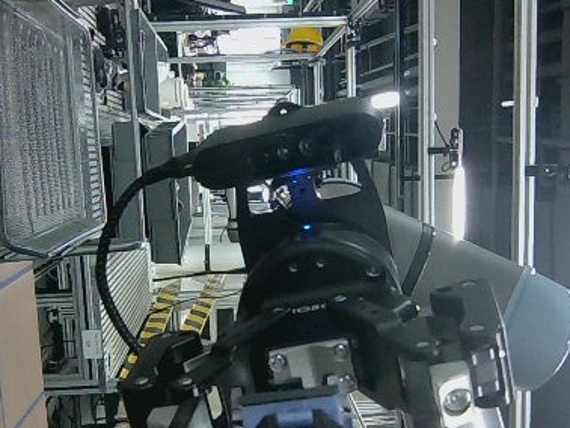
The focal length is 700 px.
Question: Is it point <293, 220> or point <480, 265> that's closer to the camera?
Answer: Point <293, 220> is in front.

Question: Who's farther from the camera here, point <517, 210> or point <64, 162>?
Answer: My answer is point <517, 210>.

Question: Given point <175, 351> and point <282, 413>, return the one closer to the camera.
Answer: Point <282, 413> is closest.

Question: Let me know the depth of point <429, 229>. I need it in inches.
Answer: Depth: 16.6 inches.

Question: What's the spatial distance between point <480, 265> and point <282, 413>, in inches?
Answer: roughly 11.1 inches

